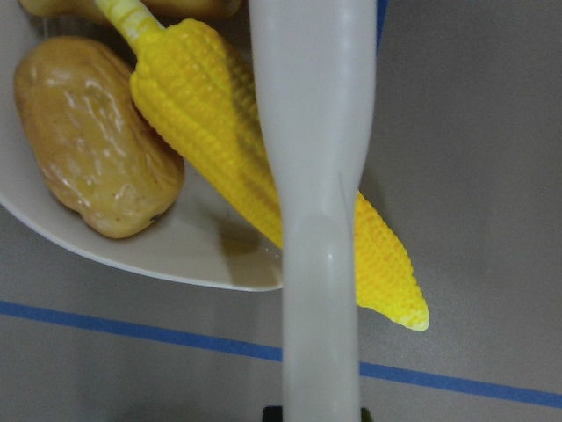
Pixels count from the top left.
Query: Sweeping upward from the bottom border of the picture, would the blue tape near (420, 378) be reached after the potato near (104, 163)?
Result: no
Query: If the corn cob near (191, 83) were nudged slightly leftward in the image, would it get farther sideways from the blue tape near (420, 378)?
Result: yes
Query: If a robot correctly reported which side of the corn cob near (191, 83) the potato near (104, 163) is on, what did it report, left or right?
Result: left
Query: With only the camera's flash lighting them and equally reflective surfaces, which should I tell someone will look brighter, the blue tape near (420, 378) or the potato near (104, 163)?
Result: the potato
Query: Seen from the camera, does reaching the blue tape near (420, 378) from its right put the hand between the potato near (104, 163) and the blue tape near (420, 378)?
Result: no
